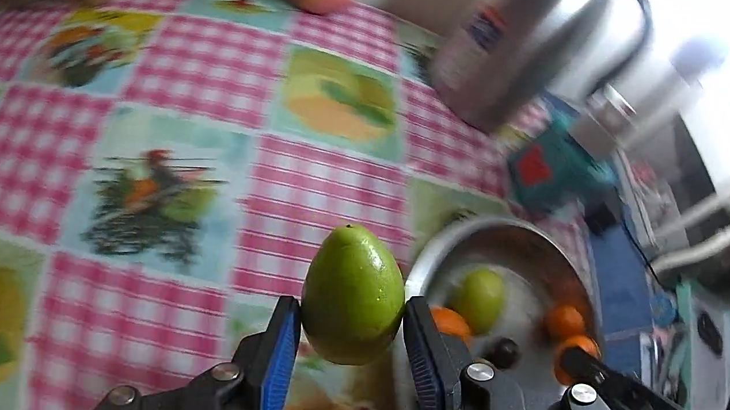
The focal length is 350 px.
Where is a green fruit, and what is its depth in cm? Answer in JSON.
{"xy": [353, 297], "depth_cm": 10.2}
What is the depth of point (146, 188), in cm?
21.1
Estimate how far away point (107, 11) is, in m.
0.26
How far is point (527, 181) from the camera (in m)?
0.34
